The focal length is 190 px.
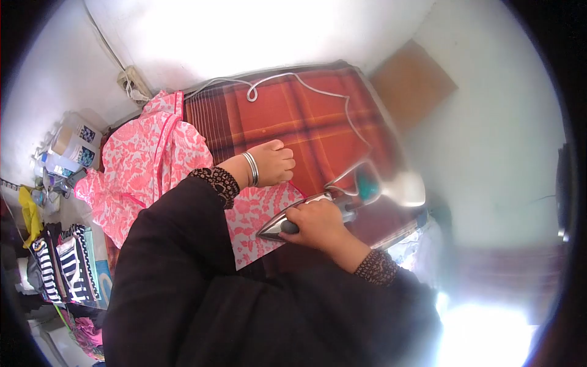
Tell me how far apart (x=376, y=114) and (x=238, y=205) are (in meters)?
0.53

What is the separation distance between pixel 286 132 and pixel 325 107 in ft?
0.51

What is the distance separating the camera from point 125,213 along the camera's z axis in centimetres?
39.5

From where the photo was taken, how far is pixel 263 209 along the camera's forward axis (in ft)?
1.50

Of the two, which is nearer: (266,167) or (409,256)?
(266,167)

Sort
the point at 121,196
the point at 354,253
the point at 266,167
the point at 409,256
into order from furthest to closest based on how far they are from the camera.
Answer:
the point at 409,256 > the point at 121,196 > the point at 266,167 > the point at 354,253

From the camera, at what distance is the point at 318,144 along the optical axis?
19.80 inches

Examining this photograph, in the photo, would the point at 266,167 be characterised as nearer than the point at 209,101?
Yes

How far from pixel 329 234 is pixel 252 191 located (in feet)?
0.74

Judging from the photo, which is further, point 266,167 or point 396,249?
point 396,249

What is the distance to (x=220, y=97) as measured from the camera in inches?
20.19

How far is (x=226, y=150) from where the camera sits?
48.3 centimetres

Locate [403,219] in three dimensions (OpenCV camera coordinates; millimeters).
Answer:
(360, 85, 476)

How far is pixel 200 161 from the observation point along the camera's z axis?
422 millimetres

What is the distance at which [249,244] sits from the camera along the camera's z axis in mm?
435

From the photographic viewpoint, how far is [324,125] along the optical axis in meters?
0.52

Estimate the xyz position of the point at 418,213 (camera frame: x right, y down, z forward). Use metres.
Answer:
(0.432, 0.070, 0.485)

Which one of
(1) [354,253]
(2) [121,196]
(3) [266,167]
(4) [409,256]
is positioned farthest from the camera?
(4) [409,256]

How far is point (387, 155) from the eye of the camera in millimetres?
520

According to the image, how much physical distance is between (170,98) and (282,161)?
42.2 cm

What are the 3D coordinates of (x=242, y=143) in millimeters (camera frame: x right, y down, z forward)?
(-107, -128, 487)

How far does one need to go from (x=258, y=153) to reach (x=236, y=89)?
0.31m

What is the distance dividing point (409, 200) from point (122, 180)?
0.81 metres
